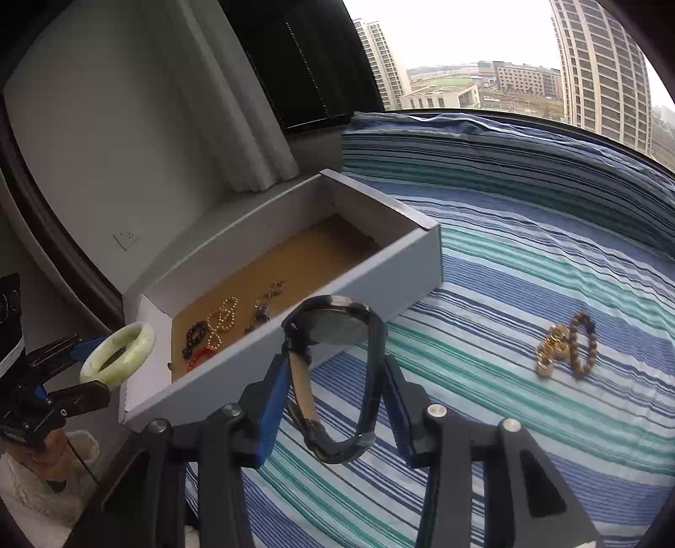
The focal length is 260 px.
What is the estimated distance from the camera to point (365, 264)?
267 millimetres

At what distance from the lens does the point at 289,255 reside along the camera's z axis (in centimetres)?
49.9

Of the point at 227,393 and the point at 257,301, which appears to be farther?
the point at 257,301

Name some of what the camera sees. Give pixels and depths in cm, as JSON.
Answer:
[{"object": "dark watch", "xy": [338, 371], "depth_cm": 30.7}, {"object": "striped bed", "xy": [527, 295], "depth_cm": 27.3}]

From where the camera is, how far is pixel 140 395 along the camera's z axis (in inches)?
11.32

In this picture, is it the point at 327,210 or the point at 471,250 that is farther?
the point at 327,210

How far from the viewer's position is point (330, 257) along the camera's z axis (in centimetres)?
45.3

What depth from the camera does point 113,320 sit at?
2.210ft

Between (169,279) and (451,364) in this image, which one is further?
(169,279)

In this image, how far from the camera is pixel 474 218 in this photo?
0.399m

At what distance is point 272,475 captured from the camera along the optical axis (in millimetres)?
237

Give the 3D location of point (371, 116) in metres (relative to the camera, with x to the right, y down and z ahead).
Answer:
(0.099, -0.466, 0.575)

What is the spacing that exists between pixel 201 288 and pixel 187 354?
6.43 inches

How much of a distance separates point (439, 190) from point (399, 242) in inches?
12.14

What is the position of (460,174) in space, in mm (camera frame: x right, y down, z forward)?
(267, -245, 462)

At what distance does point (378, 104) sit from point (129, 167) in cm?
90.1

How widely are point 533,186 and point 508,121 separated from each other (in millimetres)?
168

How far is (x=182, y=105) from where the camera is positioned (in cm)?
69.6
